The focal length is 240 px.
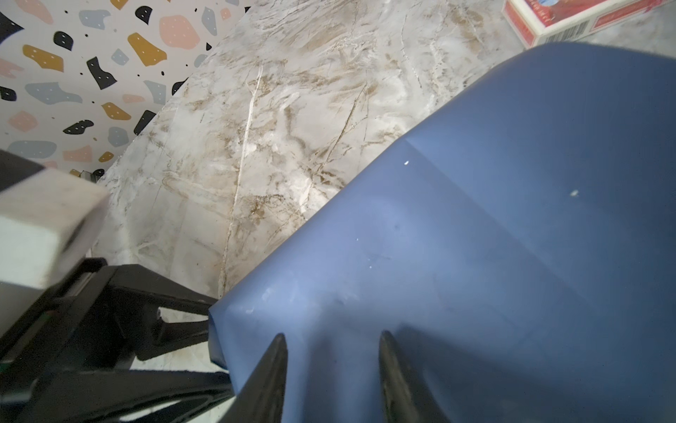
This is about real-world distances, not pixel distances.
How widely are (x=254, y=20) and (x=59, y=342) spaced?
45.6 centimetres

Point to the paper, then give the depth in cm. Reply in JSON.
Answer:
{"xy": [494, 238], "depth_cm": 9.0}

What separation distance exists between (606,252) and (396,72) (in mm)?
218

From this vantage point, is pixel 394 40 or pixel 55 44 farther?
pixel 55 44

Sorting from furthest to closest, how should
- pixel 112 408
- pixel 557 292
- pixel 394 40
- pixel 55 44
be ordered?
pixel 55 44 > pixel 394 40 > pixel 112 408 > pixel 557 292

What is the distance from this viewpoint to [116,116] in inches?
17.74

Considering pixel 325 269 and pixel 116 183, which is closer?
pixel 325 269

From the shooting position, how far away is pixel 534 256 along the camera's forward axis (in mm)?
83

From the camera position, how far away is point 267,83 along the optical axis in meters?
0.32

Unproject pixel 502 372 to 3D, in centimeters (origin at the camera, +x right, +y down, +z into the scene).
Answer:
(5.4, 4.9, 7.6)

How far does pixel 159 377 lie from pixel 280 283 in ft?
0.23

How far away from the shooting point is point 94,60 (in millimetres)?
394

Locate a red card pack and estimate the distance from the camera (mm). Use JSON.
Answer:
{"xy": [570, 18], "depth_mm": 168}

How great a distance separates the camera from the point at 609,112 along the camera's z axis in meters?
0.09

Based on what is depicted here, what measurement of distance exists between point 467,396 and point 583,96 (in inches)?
4.47

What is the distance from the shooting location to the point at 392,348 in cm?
8.2

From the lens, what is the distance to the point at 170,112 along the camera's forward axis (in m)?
0.41

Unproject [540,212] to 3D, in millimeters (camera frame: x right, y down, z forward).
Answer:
(75, 1, 86)

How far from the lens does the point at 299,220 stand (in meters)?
0.23
